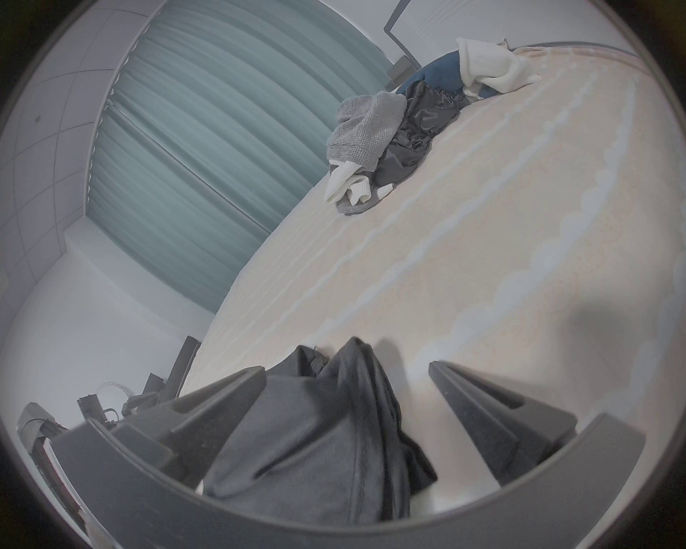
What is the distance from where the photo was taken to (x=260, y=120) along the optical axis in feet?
3.46

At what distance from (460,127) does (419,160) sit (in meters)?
0.10

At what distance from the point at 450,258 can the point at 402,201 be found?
0.12m

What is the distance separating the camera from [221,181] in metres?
1.30

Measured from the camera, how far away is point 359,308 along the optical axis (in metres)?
0.16

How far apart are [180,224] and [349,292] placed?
2151 millimetres

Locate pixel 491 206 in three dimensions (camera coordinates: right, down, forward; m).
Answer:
(0.111, -0.051, 0.111)

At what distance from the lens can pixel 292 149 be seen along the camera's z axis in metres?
1.22

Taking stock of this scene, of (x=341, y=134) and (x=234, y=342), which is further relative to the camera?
(x=234, y=342)

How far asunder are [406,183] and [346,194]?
99 millimetres

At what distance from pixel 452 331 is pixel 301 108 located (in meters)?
1.59

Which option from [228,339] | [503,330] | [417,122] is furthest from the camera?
[228,339]

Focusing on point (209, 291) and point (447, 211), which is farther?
point (209, 291)

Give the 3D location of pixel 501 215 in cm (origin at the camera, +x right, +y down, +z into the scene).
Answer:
(11.0, -4.1, 10.1)

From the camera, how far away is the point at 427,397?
0.08 metres

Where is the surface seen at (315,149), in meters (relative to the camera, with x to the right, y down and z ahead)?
(-0.206, -0.946, 1.241)

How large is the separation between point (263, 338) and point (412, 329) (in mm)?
250

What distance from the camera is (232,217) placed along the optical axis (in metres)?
1.51

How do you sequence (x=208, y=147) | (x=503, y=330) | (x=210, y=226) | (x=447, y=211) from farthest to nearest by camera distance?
(x=210, y=226) > (x=208, y=147) > (x=447, y=211) > (x=503, y=330)

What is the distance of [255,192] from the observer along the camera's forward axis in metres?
1.40

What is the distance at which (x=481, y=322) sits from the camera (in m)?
0.08

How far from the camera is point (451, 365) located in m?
0.08

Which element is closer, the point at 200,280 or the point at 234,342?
the point at 234,342
